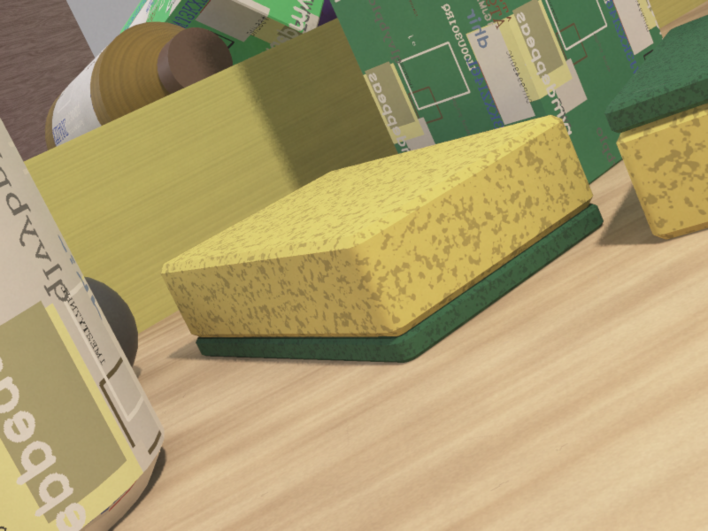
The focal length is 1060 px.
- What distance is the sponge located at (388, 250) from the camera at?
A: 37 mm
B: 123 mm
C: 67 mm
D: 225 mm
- D: 225 mm
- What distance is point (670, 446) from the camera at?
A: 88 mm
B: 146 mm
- B: 146 mm
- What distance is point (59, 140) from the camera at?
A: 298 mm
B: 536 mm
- B: 536 mm
